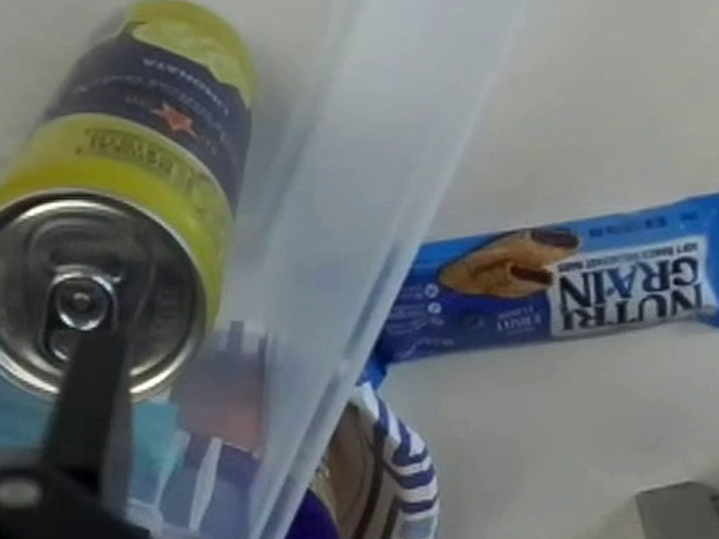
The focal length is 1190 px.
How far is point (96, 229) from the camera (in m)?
0.248
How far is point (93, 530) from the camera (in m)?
0.108
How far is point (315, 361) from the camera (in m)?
0.303
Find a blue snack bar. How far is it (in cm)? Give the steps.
Location: (628, 270)
Edge pixels: (563, 224), (575, 337)
Size in pixels = sqrt((575 - 563)**2 + (337 - 224)**2) = 114 px
Real size ~ 3.9 cm
Depth = focal length * real size / size in pixels = 1190 * 3.9 / 114 = 40.7 cm
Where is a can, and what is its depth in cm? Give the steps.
Location: (103, 226)
Edge pixels: (3, 177), (234, 220)
Size in pixels = sqrt((234 - 3)**2 + (220 - 177)**2) = 235 px
Real size ~ 5.3 cm
Depth = focal length * real size / size in pixels = 1190 * 5.3 / 235 = 26.8 cm
